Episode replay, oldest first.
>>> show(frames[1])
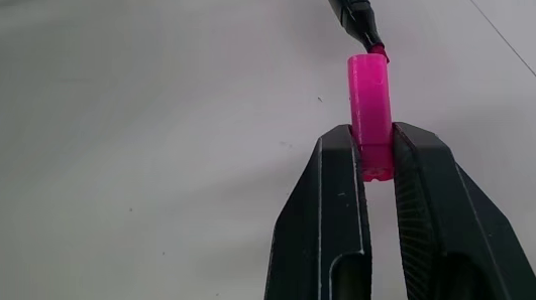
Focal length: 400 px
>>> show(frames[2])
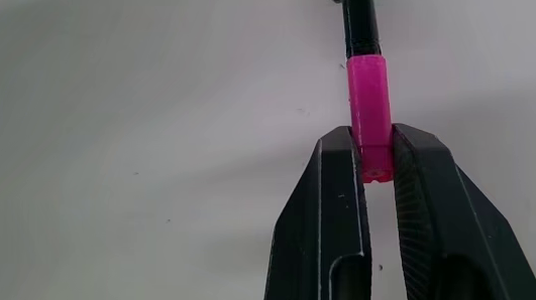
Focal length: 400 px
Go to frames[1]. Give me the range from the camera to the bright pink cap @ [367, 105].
9.8 centimeters
